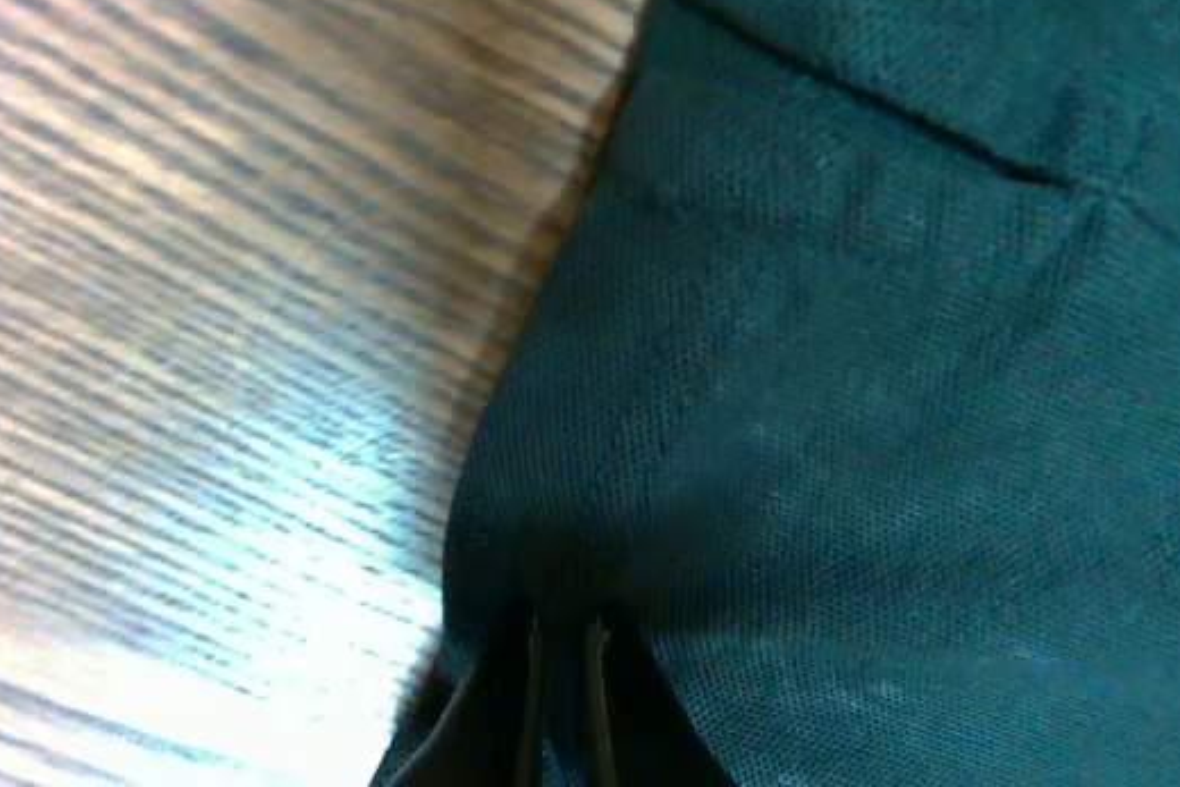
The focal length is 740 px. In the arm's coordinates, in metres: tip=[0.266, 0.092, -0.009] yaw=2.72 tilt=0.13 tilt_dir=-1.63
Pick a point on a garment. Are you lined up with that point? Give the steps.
Garment: pixel (881, 436)
Going straight down, the gripper lands at: (556, 618)
Offset right in the picture: about 0.040 m
Offset up in the picture: about 0.027 m
Picture right, in the arm's axes = (cos(yaw), sin(yaw)) = (cos(2.72), sin(2.72)) = (-0.912, 0.409)
Picture up, in the arm's axes = (-sin(yaw), cos(yaw)) = (-0.409, -0.912)
Move = offset right * picture right + offset up * picture up = 0.040 * (-0.912, 0.409) + 0.027 * (-0.409, -0.912) = (-0.048, -0.008) m
Goal = tip + move = (0.266, 0.092) + (-0.048, -0.008) = (0.218, 0.084) m
Distance to move = sqrt((-0.048)^2 + (-0.008)^2) = 0.049 m
Lined up (within 0.02 m)? 0.049 >= 0.02, so no
